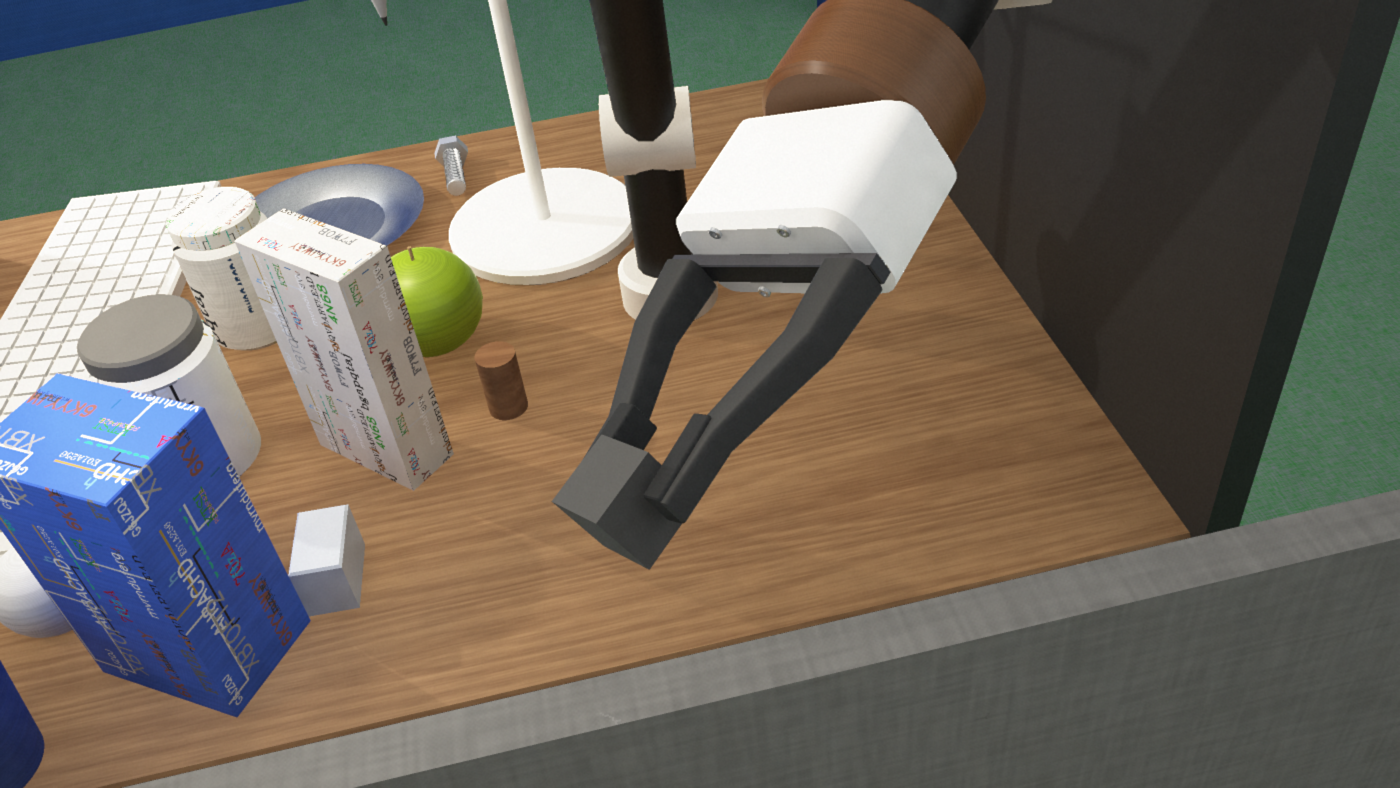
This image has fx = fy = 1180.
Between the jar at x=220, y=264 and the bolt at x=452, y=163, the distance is 25.1 cm.
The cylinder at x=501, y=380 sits 76.0 cm from the camera.
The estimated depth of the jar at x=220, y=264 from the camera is 80.8 cm.
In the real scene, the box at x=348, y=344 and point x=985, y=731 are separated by 41.4 cm, point to point.
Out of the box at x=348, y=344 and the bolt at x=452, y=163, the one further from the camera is the bolt.
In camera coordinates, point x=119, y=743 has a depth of 62.1 cm.
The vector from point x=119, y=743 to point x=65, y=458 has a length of 17.3 cm.
